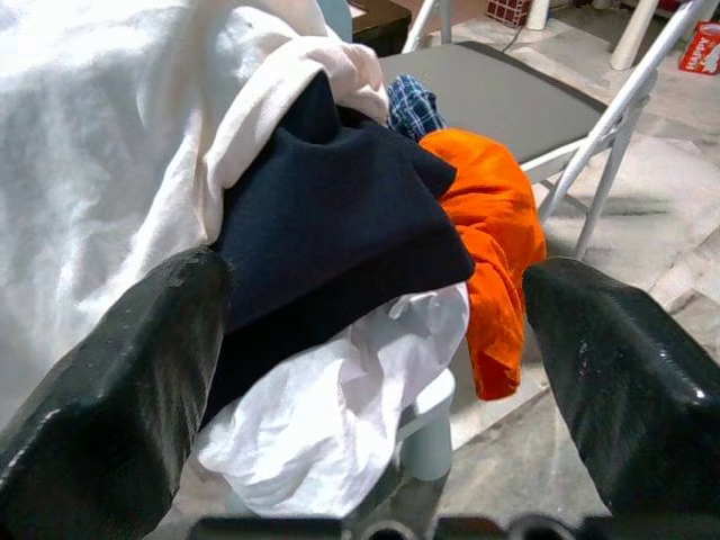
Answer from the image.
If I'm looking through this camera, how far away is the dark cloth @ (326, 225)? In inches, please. The estimated depth of the dark cloth @ (326, 225) from the camera is 7.8 inches.
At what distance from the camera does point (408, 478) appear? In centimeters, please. In camera coordinates, point (408, 478) has a depth of 76.0 centimeters.
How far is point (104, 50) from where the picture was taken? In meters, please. Point (104, 50) has a depth from the camera of 0.167 meters.
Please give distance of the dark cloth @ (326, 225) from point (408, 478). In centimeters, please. The 3D distance between the dark cloth @ (326, 225) and point (408, 478) comes to 68.3 centimeters.
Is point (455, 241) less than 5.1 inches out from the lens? No.
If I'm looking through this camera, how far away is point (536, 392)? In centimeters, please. The z-distance from the camera to point (536, 392) is 85.7 centimeters.
